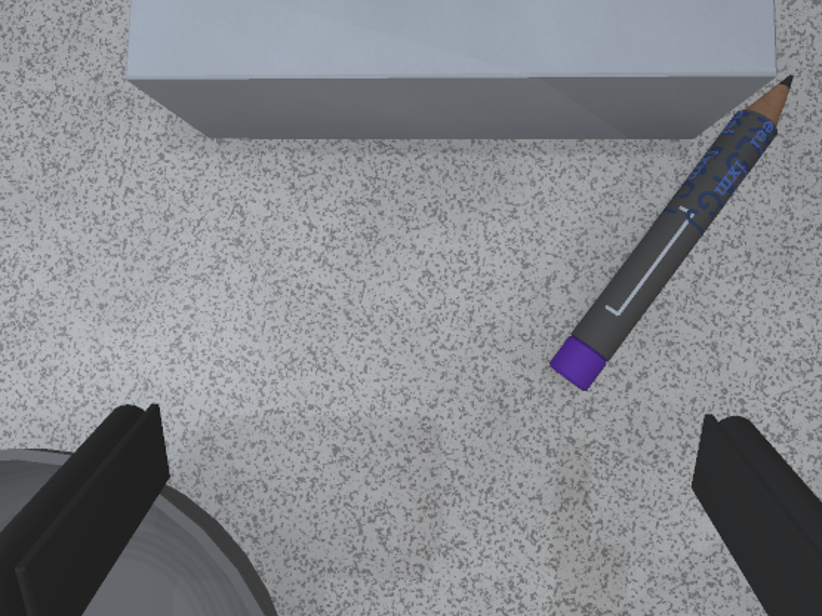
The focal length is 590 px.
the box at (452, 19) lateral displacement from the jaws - 0.5 centimeters right
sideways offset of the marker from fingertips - 7.8 centimeters right
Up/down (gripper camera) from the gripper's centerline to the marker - up
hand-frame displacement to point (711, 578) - 9.4 centimeters right; 9.5 centimeters down; 6.1 centimeters forward
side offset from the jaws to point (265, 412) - 5.9 centimeters left
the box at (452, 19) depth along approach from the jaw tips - 7.9 centimeters
